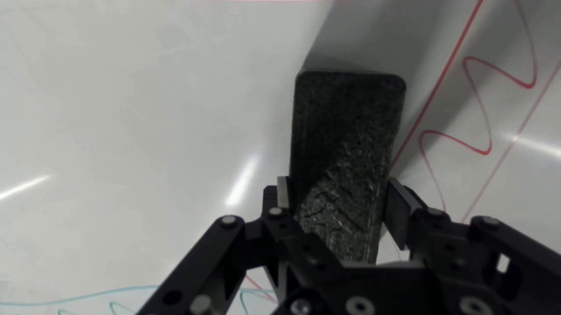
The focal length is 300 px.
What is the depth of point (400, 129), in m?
0.177
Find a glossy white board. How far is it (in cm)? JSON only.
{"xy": [153, 110], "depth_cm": 18.5}
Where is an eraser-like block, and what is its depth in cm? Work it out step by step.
Pixel: (348, 116)
Opposite edges: (290, 158), (388, 169)
Size in pixels = √((388 − 290)² + (169 − 158)²) = 99 px
True size ≈ 4.9 cm
Distance = focal length × true size / size in pixels = 300 × 4.9 / 99 = 14.8 cm
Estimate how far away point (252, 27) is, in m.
0.163
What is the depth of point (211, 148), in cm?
19.1
